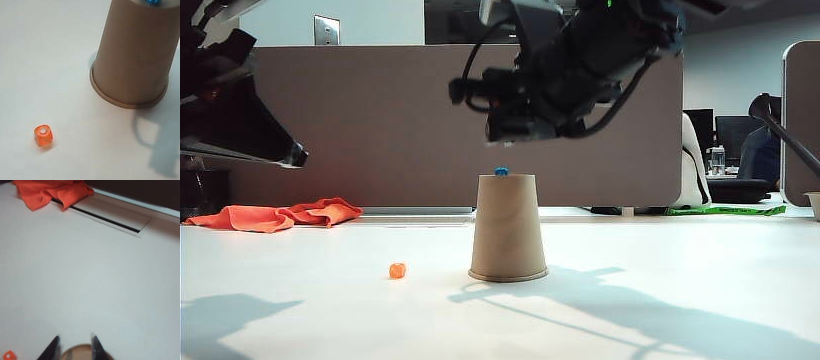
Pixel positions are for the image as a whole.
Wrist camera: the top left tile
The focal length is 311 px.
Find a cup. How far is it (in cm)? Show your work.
Pixel: (138, 41)
Endpoints: (104, 27), (176, 46)
Span in the image = √((176 − 104)² + (46 − 27)²) = 74 px
Real span ≈ 5.7 cm
Depth = focal length × real span ÷ span in the image = 311 × 5.7 ÷ 74 = 24.0 cm
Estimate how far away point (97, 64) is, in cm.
27.0
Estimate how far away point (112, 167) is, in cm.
23.4
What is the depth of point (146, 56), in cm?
23.0
